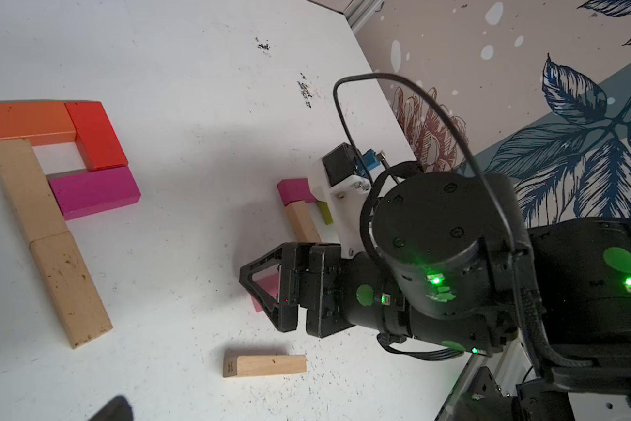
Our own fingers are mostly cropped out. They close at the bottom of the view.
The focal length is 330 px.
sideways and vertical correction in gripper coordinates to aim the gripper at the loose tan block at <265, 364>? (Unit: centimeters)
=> Left 2.2 cm and down 14.4 cm
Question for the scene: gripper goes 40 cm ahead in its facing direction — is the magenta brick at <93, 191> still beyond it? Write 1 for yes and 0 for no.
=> 0
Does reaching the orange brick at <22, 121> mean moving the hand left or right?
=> Left
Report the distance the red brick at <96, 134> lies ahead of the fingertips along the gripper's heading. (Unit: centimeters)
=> 22.0 cm
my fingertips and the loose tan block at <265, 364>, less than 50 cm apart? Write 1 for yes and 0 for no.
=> 1
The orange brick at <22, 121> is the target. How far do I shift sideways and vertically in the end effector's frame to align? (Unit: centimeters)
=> Left 20.4 cm and up 4.1 cm
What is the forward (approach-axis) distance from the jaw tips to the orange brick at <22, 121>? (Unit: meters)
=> 0.192 m
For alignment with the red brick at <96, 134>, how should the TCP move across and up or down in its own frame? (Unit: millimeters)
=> Left 166 mm and up 26 mm
